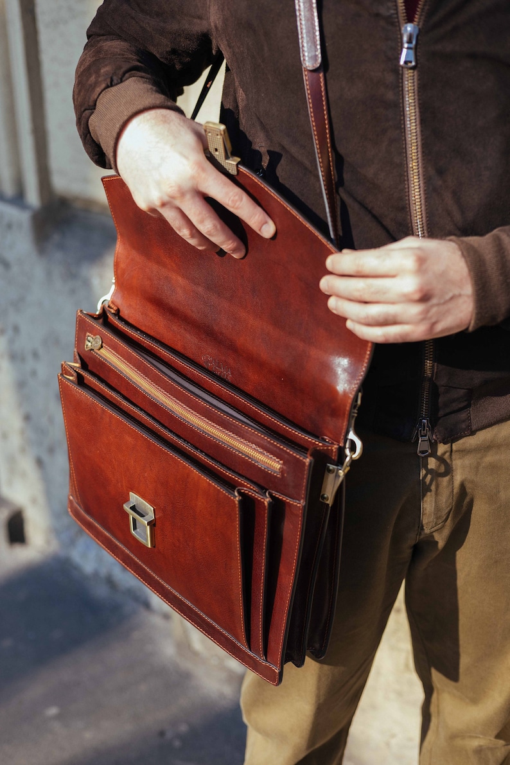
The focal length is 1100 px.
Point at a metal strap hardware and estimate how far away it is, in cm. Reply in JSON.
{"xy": [340, 469], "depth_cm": 96.0}
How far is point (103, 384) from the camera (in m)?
1.132
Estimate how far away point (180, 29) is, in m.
1.082
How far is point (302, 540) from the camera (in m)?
0.979
